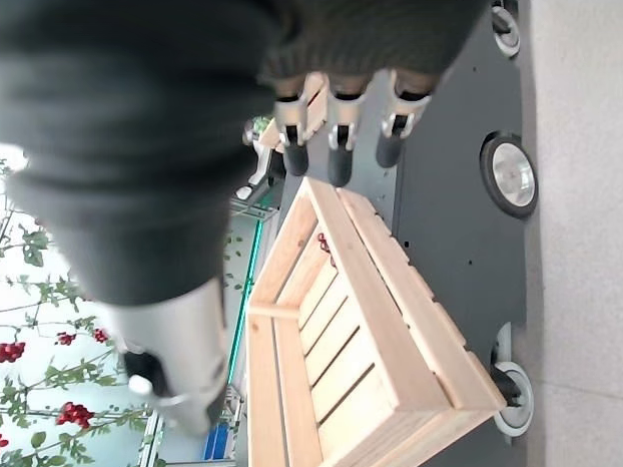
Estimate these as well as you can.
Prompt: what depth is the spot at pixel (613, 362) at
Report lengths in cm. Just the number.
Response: 49.0

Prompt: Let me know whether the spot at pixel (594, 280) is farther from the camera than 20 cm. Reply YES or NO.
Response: YES

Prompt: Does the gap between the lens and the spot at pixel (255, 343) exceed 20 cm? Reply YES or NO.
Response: YES

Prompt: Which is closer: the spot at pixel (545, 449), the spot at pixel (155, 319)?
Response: spot at pixel (155, 319)

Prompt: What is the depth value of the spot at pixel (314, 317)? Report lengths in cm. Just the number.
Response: 55.4

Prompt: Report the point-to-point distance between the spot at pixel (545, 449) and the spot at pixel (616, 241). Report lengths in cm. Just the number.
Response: 36.2

